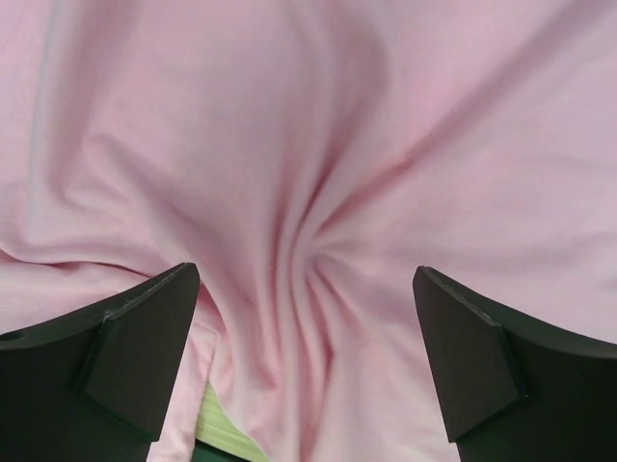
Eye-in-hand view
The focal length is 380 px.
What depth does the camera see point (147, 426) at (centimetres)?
About 10.7 centimetres from the camera.
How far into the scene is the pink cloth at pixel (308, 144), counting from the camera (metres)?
It's 0.203 metres away.
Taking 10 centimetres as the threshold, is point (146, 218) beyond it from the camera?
yes
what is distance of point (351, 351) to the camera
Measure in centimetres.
Close to 22.8 centimetres.
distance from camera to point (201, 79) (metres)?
The camera is 0.196 metres from point (201, 79).
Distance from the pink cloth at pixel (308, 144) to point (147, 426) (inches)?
I'd say 5.8 inches.
